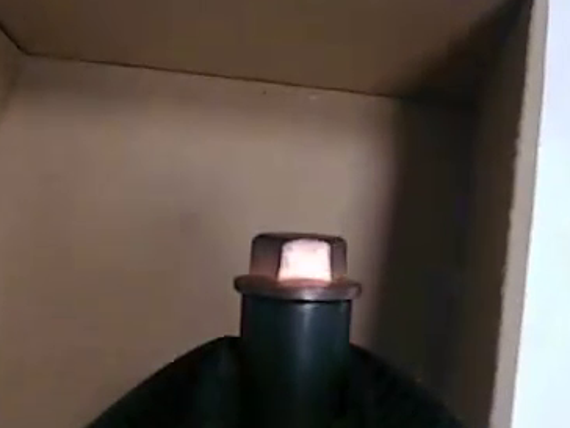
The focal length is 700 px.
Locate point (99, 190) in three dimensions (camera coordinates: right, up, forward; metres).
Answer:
(-0.054, 0.007, 0.209)

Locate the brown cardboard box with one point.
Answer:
(238, 18)

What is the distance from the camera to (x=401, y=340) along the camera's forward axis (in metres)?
0.182

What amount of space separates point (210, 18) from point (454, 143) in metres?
0.075

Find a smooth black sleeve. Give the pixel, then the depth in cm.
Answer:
[292, 340], 12.2 cm

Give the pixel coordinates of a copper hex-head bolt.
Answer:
[296, 264]

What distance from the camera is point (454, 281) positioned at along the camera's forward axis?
0.604 feet

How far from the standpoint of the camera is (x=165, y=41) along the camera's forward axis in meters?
0.203

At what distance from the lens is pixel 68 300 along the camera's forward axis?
7.78 inches

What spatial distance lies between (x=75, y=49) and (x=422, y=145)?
0.107 meters

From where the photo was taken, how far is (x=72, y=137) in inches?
8.51

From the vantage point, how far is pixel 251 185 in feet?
0.668

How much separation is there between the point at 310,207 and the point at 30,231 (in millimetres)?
81

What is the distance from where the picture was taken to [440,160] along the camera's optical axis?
0.654ft

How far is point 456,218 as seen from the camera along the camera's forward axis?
19.2 centimetres

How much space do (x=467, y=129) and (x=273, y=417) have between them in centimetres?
11.3

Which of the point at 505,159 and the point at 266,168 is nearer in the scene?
the point at 505,159

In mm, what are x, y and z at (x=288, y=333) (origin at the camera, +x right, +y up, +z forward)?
(1, -21, 122)

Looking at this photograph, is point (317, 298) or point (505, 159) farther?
point (505, 159)

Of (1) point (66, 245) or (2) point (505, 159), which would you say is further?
(1) point (66, 245)
